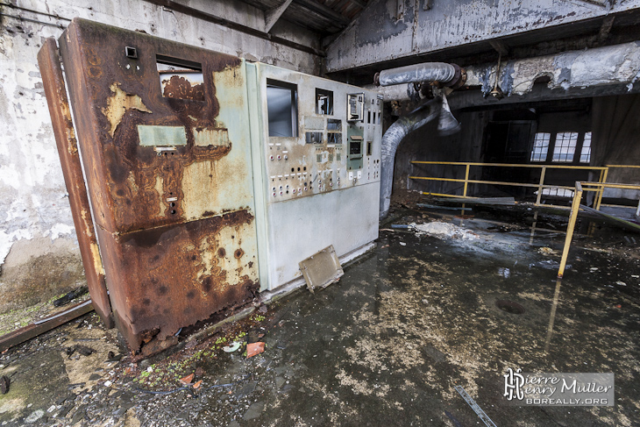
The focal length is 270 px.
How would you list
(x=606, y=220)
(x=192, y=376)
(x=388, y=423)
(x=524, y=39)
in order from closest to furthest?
1. (x=388, y=423)
2. (x=192, y=376)
3. (x=524, y=39)
4. (x=606, y=220)

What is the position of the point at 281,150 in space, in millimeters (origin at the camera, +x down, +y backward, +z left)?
(-594, -2549, 359)

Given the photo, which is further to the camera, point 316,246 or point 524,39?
point 524,39

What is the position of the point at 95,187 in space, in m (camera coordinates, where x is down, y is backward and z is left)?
(-0.18, -1.90, 1.57)

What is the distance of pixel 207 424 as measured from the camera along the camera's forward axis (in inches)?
61.3

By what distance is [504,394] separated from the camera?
1.73 meters

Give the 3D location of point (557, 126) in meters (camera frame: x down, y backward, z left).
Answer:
(-3.78, -11.80, -10.33)

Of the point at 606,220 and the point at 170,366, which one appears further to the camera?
the point at 606,220

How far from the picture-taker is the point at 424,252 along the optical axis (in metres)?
3.96

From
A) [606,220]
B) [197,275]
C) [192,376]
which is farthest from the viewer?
[606,220]

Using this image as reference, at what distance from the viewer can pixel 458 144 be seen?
30.3 feet

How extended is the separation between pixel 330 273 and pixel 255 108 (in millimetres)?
1916

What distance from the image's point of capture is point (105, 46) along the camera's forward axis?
163 centimetres

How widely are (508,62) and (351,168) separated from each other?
302cm

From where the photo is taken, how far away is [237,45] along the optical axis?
3.91 m

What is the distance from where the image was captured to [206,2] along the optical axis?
3.47 meters

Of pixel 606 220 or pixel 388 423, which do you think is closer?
pixel 388 423

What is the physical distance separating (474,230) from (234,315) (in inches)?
169

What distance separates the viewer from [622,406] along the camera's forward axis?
1.63 meters

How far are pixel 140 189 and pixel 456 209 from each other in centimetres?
615

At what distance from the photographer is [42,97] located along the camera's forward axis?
101 inches

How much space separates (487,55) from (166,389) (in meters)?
5.89

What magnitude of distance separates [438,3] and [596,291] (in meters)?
4.18
